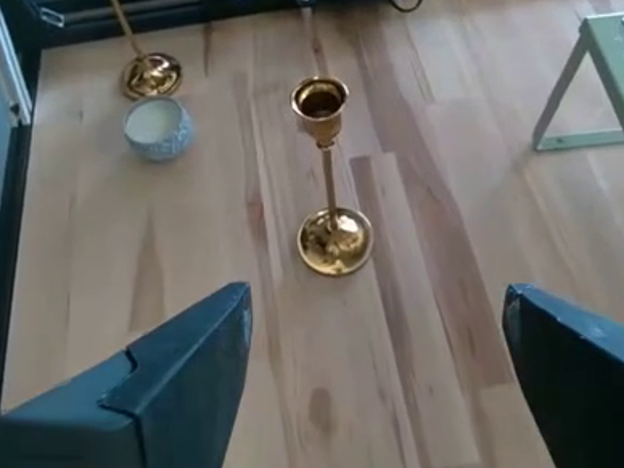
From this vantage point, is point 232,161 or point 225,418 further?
point 232,161

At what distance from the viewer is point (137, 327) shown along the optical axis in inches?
17.71

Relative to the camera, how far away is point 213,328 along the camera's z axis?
0.083m

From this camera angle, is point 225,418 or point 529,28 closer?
point 225,418

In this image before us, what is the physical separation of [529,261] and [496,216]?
0.050 metres

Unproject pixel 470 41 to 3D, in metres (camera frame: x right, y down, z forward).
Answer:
(0.176, -0.214, 0.559)

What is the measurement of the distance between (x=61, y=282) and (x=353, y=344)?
264mm

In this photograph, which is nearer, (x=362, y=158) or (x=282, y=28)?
(x=362, y=158)

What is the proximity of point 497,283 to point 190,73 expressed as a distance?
38.8 centimetres

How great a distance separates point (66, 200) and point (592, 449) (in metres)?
0.521

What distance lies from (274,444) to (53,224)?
0.291 m

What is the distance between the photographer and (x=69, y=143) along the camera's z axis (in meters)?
0.542

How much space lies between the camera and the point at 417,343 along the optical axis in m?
0.422

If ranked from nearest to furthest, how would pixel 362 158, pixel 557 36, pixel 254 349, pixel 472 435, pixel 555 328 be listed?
pixel 555 328
pixel 472 435
pixel 254 349
pixel 362 158
pixel 557 36

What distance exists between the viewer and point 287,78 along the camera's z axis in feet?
1.830

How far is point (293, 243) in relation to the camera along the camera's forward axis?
470mm

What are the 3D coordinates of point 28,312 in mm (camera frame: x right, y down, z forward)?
(-245, 68, 464)

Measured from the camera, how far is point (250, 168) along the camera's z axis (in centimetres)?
51.0

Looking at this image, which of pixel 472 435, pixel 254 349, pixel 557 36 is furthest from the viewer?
pixel 557 36

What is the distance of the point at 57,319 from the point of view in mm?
459

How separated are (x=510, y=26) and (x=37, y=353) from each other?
0.573 meters

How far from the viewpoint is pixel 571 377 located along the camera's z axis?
3.18 inches

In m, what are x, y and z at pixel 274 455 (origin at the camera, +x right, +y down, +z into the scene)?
(-0.028, 0.165, 0.396)
